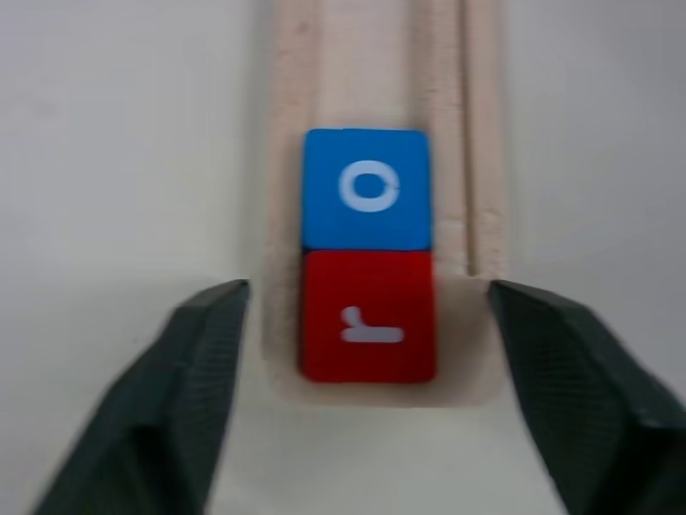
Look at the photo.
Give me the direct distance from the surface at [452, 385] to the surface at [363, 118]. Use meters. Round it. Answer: 0.08 meters
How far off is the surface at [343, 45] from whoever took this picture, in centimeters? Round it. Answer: 12 centimeters
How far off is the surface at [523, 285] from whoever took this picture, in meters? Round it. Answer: 0.10 meters
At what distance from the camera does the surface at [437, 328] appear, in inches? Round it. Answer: 4 inches
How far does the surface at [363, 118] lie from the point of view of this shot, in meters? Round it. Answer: 0.12 meters
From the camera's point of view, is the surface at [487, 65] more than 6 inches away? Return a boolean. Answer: false
